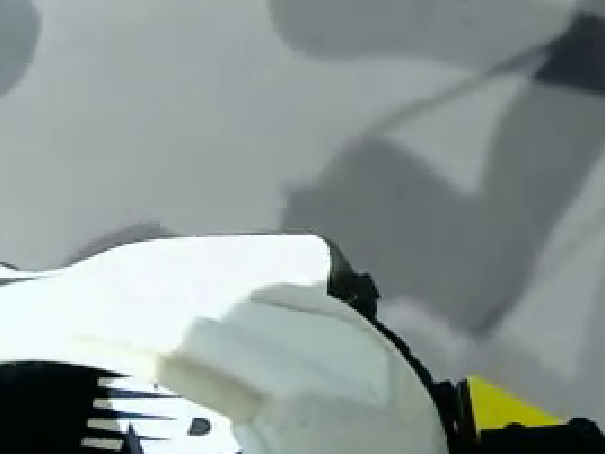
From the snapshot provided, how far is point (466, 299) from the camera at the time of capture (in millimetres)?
399

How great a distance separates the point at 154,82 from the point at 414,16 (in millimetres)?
265

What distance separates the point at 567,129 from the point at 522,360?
23.1cm

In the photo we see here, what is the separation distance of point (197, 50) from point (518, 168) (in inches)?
13.06

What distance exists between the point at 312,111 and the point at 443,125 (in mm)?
121

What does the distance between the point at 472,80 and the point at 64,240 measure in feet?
1.404

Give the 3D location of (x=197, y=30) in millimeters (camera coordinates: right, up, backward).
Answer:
(-116, 190, -447)

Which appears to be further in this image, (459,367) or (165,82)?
(165,82)

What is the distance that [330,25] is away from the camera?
17.25 inches

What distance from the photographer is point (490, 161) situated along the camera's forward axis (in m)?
0.411

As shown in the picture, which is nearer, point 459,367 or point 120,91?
point 459,367

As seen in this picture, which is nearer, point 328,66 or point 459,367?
point 459,367

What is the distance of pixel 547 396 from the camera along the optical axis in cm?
38.1

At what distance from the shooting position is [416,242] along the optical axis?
0.408 metres

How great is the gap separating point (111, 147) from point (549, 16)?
18.50 inches

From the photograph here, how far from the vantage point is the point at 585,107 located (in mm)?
411

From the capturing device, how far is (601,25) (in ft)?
1.381

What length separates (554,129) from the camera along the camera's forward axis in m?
0.410

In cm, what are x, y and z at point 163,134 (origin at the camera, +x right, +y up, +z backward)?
(-13.5, 8.3, -43.6)

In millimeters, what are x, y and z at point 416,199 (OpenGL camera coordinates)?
(100, 24, -412)

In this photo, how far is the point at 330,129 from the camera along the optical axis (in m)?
0.425
